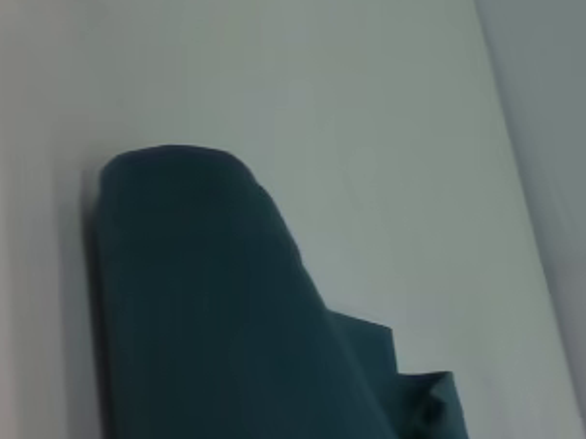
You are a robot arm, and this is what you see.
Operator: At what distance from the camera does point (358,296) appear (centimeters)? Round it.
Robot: 55 centimeters
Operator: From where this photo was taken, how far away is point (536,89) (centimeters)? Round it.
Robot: 109 centimeters
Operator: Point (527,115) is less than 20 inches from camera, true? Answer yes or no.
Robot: no
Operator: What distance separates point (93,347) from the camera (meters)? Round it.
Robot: 0.34 meters
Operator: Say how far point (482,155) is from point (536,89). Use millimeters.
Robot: 181 millimeters
